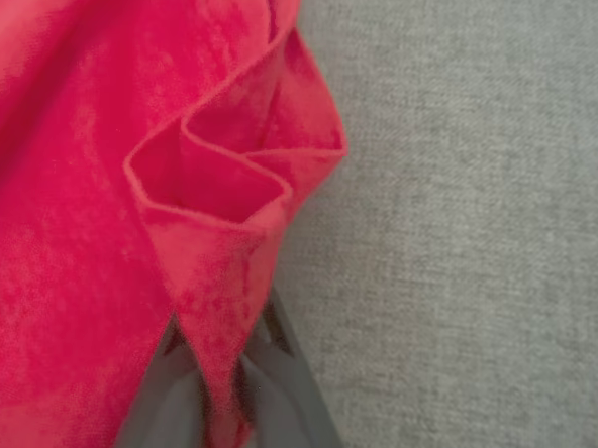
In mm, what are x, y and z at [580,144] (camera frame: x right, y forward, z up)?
(56, 106, 16)

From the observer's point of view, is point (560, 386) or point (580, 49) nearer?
point (560, 386)

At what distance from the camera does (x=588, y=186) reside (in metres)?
0.103

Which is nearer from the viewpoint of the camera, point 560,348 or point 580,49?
point 560,348

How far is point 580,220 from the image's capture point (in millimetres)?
101

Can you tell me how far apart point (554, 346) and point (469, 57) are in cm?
6.3

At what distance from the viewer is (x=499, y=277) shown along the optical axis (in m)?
0.097

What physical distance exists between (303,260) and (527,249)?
42mm

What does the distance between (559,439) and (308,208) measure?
6.1cm

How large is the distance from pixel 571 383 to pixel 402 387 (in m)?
0.030

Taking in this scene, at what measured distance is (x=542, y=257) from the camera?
9.8 centimetres

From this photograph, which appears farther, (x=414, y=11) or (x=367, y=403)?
(x=414, y=11)

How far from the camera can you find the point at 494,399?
0.295 ft

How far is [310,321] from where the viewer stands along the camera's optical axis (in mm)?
95

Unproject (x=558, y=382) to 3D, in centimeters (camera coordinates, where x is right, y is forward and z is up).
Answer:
(4.6, 9.1, -2.9)

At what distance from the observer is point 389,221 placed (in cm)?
10.1

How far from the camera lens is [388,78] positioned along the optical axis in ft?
0.371

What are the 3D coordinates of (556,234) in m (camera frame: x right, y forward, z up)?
(0.049, 0.100, -0.002)

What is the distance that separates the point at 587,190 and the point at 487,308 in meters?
0.031

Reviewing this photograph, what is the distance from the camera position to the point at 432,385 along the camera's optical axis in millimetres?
91
